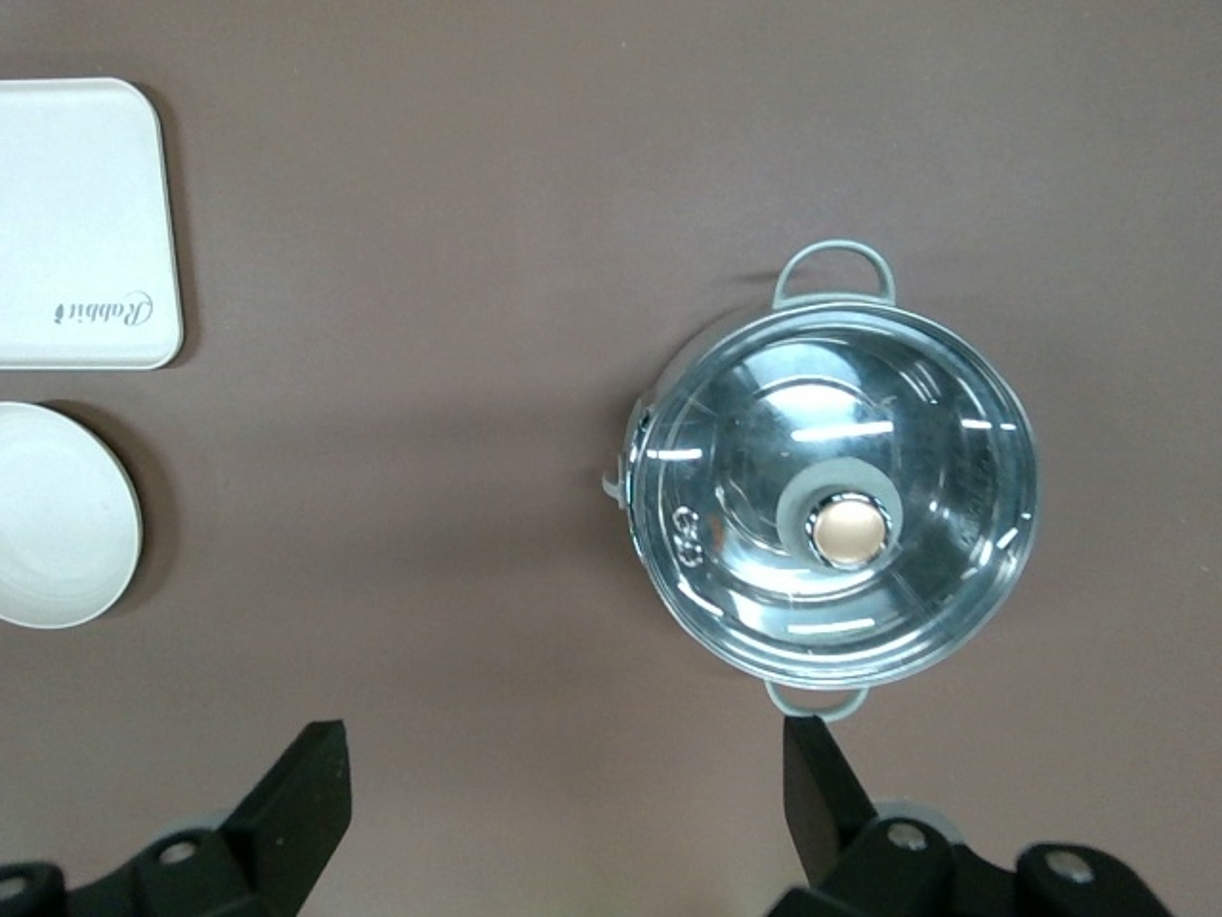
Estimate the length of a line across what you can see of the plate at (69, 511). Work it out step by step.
True size ≈ 18.3 cm
Edge pixels: (70, 419), (70, 625)
Apparent size = 625 − 419 = 206 px
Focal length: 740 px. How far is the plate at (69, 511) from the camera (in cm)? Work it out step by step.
Distance from the camera = focal length × true size / apparent size = 740 × 18.3 / 206 = 65.7 cm
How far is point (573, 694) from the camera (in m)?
0.630
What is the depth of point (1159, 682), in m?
0.579
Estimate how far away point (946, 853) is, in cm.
10.0
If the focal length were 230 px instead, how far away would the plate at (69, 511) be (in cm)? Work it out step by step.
Distance from the camera = focal length × true size / apparent size = 230 × 18.3 / 206 = 20.4 cm
